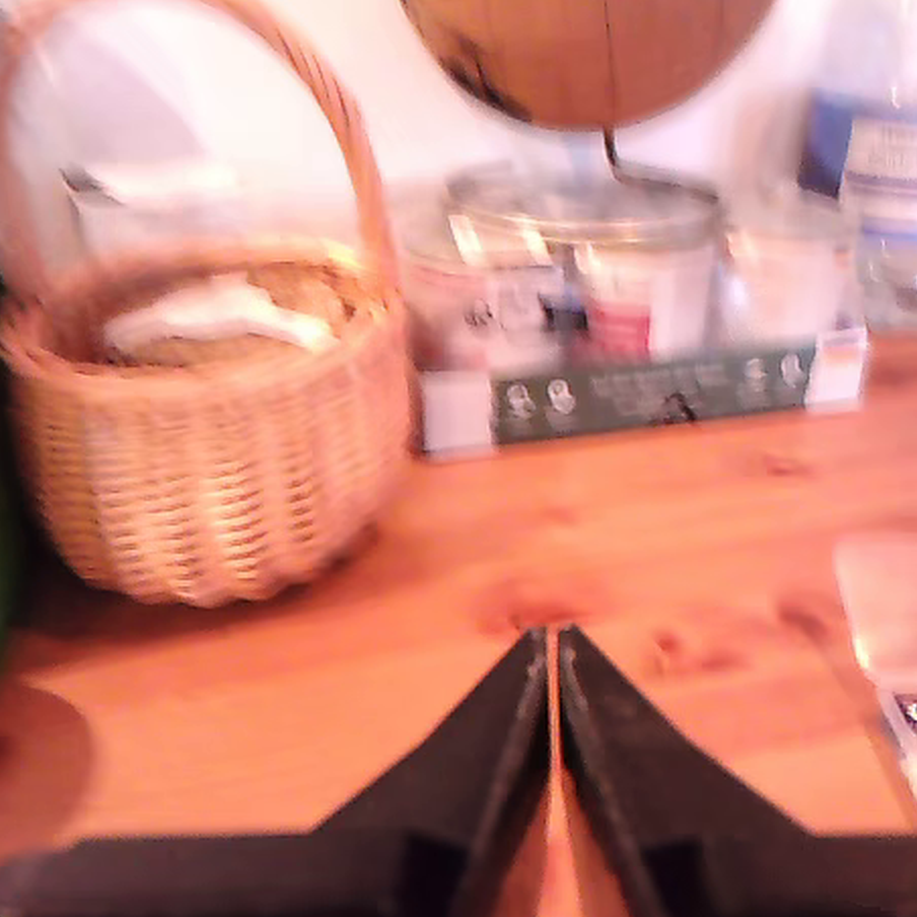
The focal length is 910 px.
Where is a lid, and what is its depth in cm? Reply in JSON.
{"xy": [573, 209], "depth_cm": 62.3}
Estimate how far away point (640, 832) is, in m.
0.079
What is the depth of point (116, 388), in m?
0.359
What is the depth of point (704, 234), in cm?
58.2
